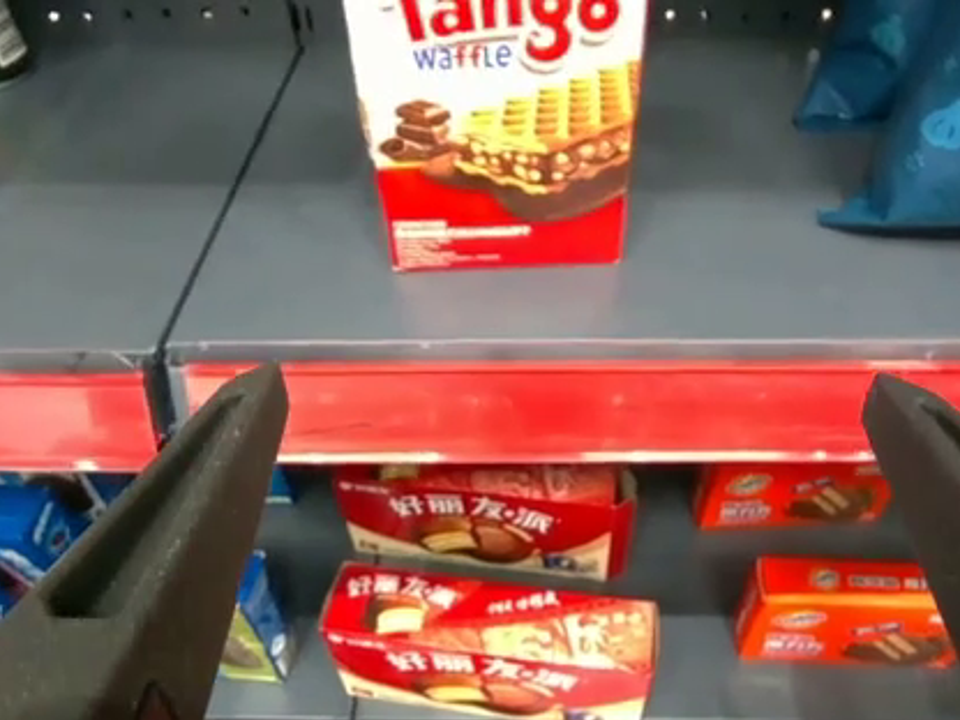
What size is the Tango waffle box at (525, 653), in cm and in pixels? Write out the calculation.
Physical size ≈ 23.1 cm
Edges: (321, 626), (651, 670)
Apparent size = √((651 - 321)² + (670 - 626)²) = 333 px
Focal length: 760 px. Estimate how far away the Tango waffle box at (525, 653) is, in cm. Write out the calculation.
Depth = focal length · physical size / apparent size = 760 · 23.1 / 333 = 52.7 cm
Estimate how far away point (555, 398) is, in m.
0.284
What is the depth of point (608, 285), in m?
0.309
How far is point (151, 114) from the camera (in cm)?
41.0
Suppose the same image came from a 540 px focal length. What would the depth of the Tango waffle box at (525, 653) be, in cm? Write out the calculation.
Depth = focal length · physical size / apparent size = 540 · 23.1 / 333 = 37.5 cm
